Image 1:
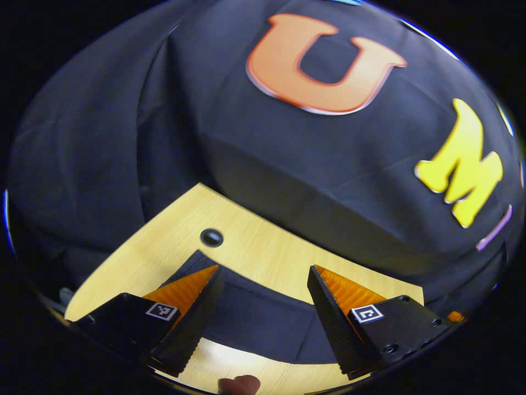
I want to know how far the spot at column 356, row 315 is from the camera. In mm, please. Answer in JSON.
{"answer_mm": 59}
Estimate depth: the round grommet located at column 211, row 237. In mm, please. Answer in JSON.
{"answer_mm": 376}
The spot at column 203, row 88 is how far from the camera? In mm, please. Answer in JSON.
{"answer_mm": 328}
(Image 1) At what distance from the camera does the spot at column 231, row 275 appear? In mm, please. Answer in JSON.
{"answer_mm": 312}
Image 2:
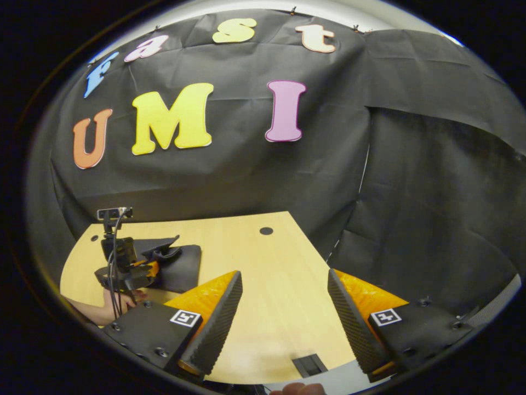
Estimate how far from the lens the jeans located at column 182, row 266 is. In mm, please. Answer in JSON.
{"answer_mm": 471}
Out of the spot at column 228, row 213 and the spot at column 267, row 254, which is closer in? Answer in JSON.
{"answer": "spot at column 267, row 254"}
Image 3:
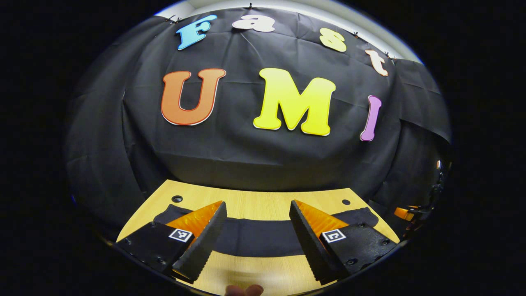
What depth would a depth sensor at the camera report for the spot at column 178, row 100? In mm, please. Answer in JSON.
{"answer_mm": 460}
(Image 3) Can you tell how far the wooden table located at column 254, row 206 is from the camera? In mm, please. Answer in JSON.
{"answer_mm": 527}
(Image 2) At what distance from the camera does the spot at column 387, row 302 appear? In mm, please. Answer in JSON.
{"answer_mm": 69}
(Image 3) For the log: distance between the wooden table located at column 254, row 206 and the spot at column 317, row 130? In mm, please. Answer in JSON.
{"answer_mm": 478}
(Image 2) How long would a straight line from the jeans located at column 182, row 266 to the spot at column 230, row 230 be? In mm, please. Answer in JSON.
{"answer_mm": 281}
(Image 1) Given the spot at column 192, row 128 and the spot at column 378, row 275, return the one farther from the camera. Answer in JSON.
{"answer": "spot at column 378, row 275"}
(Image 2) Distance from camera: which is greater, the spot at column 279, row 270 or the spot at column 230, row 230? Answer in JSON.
{"answer": "spot at column 230, row 230"}
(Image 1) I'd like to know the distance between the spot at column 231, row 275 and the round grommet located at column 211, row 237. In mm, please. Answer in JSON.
{"answer_mm": 110}
